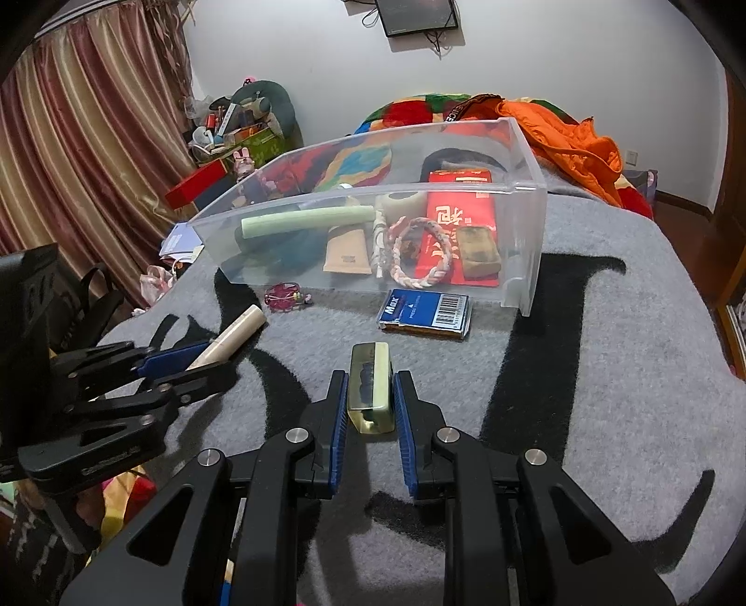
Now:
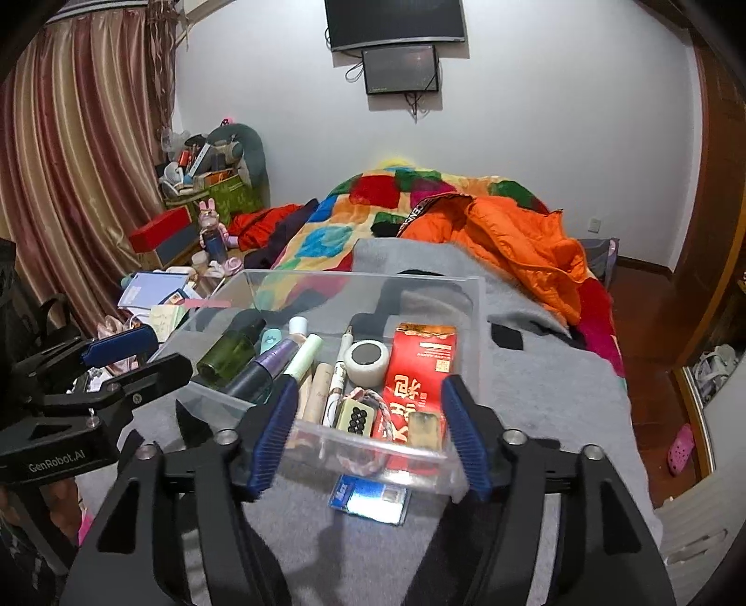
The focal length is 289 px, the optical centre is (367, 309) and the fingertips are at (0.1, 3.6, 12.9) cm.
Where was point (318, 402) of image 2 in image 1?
[364, 244]
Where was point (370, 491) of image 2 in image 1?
[425, 301]
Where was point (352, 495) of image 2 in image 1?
[405, 307]
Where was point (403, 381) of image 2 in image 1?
[444, 211]
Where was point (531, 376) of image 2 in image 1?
[578, 211]
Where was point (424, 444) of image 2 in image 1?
[478, 251]
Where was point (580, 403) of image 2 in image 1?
[634, 238]
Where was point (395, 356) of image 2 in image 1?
[433, 192]
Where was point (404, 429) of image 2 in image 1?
[453, 248]
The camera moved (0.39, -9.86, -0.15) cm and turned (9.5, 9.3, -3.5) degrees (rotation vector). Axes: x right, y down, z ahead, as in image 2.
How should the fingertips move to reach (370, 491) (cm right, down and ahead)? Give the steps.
Match in image 1: (425, 301)
Lens distortion: too large to triangulate
Depth ≈ 16.6 cm
Right of the camera ≈ 0.2 cm
Down from the camera ≈ 12.2 cm
Offset = (right, down, depth) − fingertips = (0.2, 12.2, 16.6) − (0.1, 3.6, 12.9) = (0.1, 8.6, 3.7) cm
Between the fingers? no
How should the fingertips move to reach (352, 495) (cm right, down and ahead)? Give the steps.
Match in image 1: (405, 307)
Lens distortion: too large to triangulate
Depth ≈ 16.4 cm
Right of the camera ≈ -1.0 cm
Down from the camera ≈ 12.5 cm
Offset = (right, down, depth) − fingertips = (-1.0, 12.5, 16.4) − (0.1, 3.6, 12.9) = (-1.1, 8.9, 3.5) cm
Between the fingers? no
